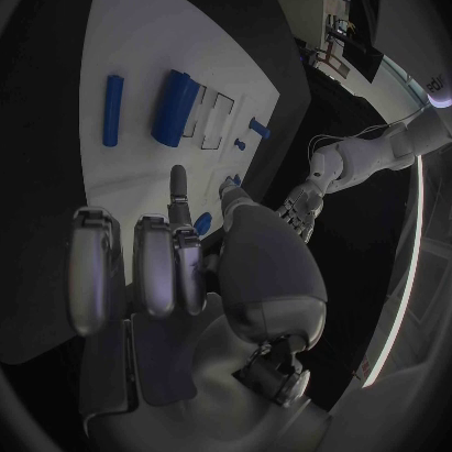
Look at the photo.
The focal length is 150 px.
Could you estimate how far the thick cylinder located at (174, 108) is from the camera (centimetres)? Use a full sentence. The distance from the camera to the thick cylinder located at (174, 108) is 12.8 centimetres.
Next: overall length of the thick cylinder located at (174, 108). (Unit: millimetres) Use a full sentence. Physically, the thick cylinder located at (174, 108) is about 60 millimetres in length.
